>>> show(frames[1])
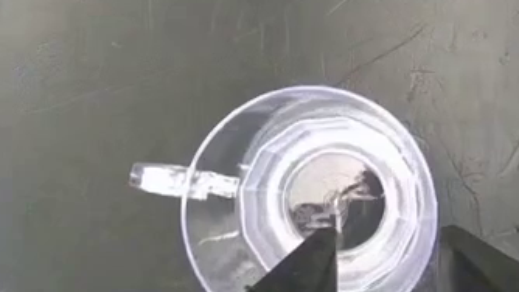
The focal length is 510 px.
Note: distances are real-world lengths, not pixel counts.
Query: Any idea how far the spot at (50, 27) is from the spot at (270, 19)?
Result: 11.1 cm.
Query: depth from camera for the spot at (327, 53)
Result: 22.7 cm.
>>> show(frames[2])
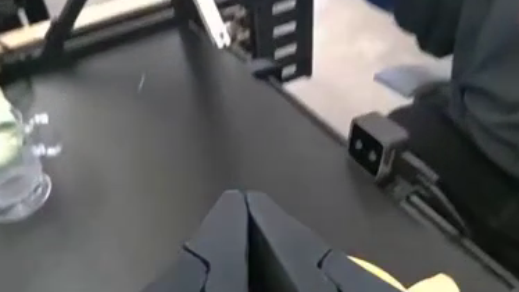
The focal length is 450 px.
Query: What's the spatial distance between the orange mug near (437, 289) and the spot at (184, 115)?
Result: 34.1 cm.
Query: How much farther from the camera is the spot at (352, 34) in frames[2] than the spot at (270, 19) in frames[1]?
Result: 221.8 cm.
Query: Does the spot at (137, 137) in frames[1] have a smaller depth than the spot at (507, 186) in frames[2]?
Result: Yes.
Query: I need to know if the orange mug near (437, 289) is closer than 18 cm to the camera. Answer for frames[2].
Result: No.
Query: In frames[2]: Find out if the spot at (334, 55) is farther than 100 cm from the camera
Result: Yes.
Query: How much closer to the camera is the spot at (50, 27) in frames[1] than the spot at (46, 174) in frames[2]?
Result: 18.7 cm.
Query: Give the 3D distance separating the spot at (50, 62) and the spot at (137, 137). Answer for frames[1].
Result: 5.9 cm.
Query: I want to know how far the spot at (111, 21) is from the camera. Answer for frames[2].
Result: 70.0 cm.
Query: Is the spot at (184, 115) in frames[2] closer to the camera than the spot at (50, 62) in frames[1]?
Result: No.
